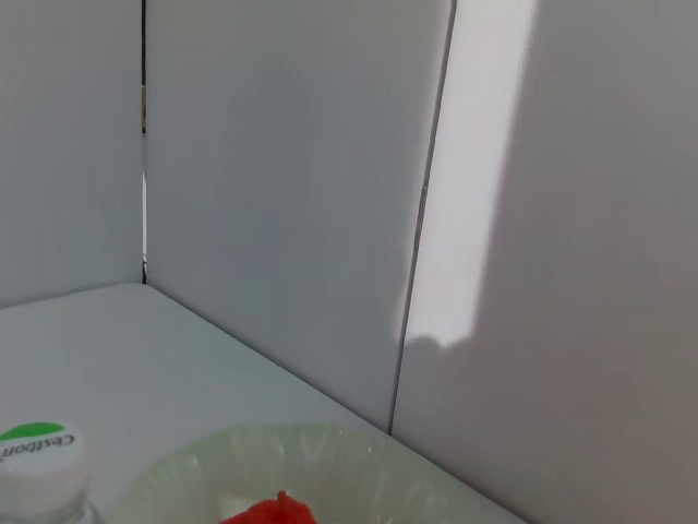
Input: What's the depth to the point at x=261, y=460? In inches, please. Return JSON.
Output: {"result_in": 17.1}
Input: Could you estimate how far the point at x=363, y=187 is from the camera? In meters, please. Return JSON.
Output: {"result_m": 0.535}
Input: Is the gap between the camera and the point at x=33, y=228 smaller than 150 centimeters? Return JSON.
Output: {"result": true}
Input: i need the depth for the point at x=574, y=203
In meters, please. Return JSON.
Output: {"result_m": 0.412}
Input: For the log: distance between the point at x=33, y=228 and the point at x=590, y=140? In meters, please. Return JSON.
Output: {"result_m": 0.565}
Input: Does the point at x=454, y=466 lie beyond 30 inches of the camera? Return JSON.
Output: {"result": false}
